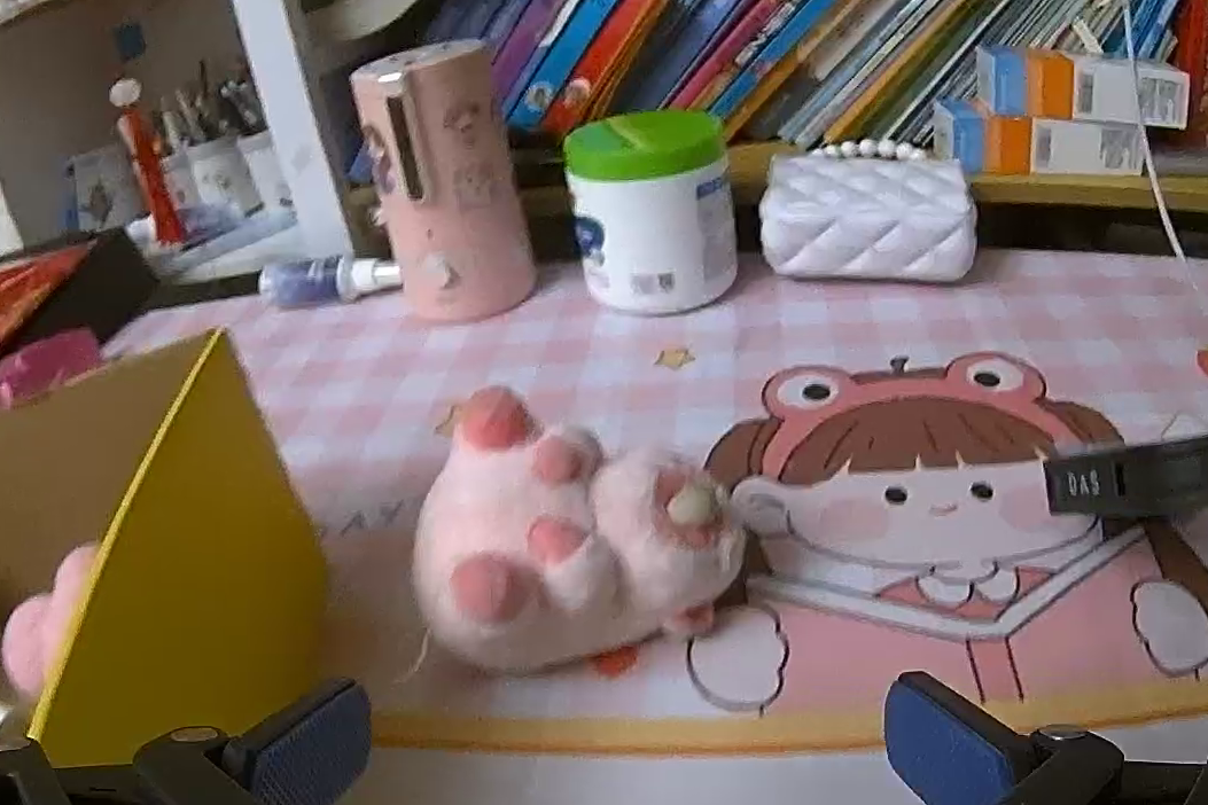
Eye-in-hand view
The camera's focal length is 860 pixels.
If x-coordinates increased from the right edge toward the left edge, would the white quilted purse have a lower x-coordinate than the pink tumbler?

yes

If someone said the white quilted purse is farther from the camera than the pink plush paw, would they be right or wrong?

right

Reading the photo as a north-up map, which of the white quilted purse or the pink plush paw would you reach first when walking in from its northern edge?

the white quilted purse

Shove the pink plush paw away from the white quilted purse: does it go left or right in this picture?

left

